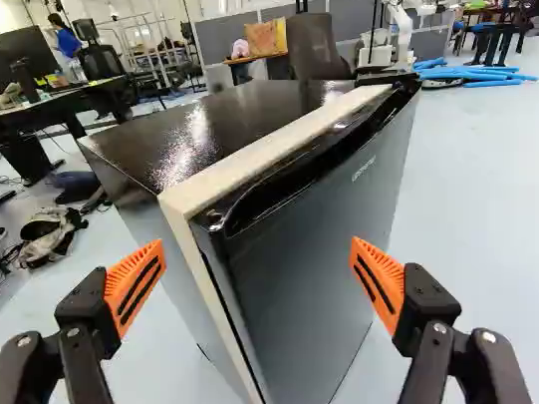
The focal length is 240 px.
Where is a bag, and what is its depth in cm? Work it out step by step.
Position in the image: (47, 233)
Opposite edges: (29, 220), (66, 253)
Span in pixels = √((66 − 29)² + (253 − 220)²) = 50 px
True span ≈ 28.5 cm
Distance = focal length × true span ÷ span in pixels = 240 × 28.5 ÷ 50 = 136.8 cm
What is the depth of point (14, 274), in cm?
131.4
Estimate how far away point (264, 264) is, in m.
0.226
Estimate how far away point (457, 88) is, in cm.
296.1
